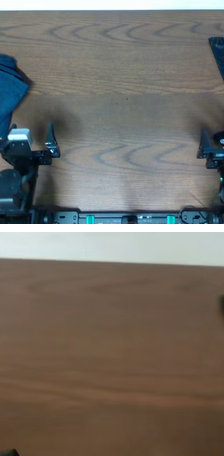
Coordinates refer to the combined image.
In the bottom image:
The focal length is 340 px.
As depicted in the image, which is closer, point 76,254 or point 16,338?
point 16,338

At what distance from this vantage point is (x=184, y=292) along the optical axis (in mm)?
510

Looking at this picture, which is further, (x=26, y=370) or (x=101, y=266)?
(x=101, y=266)

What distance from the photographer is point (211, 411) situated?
318 millimetres

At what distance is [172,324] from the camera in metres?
0.445

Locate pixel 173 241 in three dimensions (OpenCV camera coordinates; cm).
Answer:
(10.7, -17.6, 57.0)

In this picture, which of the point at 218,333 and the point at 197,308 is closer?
the point at 218,333

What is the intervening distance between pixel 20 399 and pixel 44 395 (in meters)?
0.023

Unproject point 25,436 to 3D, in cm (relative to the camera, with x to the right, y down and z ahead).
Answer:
(-7.6, 8.3, 32.3)

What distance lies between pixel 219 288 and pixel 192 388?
0.232 meters

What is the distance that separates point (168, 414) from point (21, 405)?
0.145 meters

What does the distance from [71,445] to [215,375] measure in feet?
0.547

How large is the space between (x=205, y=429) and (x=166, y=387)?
0.067 m

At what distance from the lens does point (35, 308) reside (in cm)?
50.6

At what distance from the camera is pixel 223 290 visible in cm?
50.7

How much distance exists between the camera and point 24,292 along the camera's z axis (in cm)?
54.5

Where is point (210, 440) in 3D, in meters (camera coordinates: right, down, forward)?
(0.089, 0.088, 0.292)

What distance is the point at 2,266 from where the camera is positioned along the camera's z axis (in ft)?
2.046

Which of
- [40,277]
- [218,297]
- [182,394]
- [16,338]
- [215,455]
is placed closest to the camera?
[215,455]

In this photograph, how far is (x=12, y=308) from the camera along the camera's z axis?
0.508m

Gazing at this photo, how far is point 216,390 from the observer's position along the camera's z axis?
0.341 metres

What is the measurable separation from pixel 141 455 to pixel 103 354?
0.489 feet

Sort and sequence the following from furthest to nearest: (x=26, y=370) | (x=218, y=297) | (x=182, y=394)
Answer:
(x=218, y=297) → (x=26, y=370) → (x=182, y=394)
